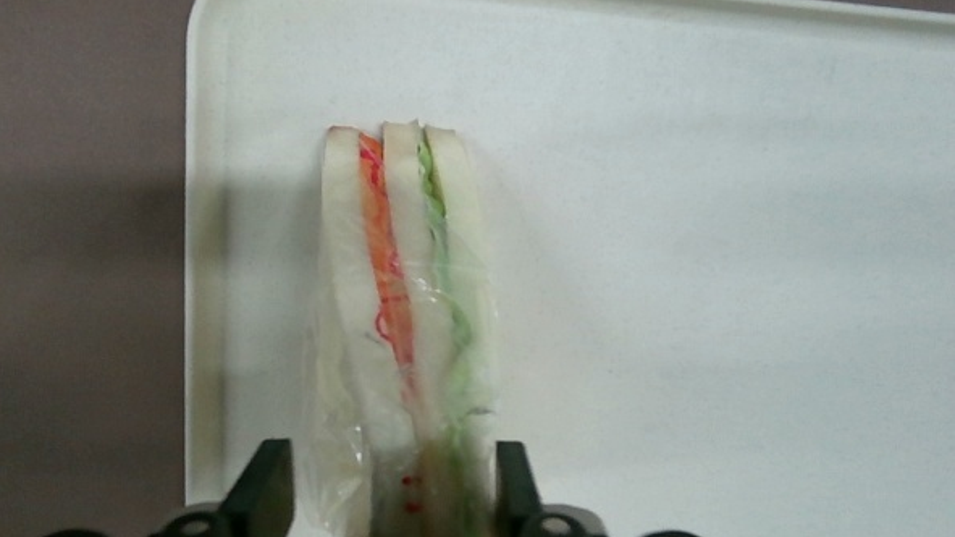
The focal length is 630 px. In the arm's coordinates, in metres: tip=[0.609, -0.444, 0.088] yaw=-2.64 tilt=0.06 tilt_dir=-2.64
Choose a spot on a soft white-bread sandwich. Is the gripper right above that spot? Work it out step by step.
Soft white-bread sandwich: at (406, 406)
Going straight down, the gripper lands at: (395, 468)
Error right in the image ~ 0.003 m
Error up in the image ~ 0.021 m
Image right, in the arm's axes = (cos(yaw), sin(yaw)) = (cos(-2.64), sin(-2.64)) = (-0.877, -0.481)
Image up, in the arm's axes = (-sin(yaw), cos(yaw)) = (0.481, -0.877)
Move = error right * image right + error up * image up = 0.003 * (-0.877, -0.481) + 0.021 * (0.481, -0.877) = (0.007, -0.020) m
New position = tip + move = (0.609, -0.444) + (0.007, -0.020) = (0.616, -0.464) m
Length of the move = sqrt(0.007**2 + (-0.020)**2) = 0.021 m
Lined up (within 0.02 m)? 0.021 >= 0.02, so no
